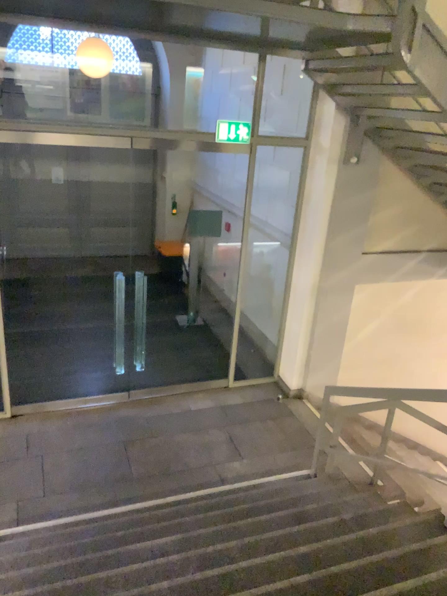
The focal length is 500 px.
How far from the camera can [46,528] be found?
3.61 m

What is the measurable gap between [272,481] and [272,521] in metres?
0.99

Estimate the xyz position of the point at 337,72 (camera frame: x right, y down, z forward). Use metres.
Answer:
(0.97, -1.85, 4.20)

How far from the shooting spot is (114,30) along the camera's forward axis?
3.83 m

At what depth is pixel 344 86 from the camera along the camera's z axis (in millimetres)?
4391

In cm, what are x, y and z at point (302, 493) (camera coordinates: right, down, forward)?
(62, 155, 383)

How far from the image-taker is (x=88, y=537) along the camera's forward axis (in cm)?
333

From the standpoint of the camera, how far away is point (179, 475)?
4.55 meters

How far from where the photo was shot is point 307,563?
8.61 feet

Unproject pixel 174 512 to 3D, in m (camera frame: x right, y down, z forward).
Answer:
(-0.36, 1.64, 3.69)

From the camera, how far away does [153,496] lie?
4168 millimetres

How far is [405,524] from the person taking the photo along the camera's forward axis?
10.1 feet

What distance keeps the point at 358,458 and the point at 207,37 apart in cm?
397

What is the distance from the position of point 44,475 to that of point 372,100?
4.44 metres

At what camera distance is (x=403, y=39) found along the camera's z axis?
3.21 meters
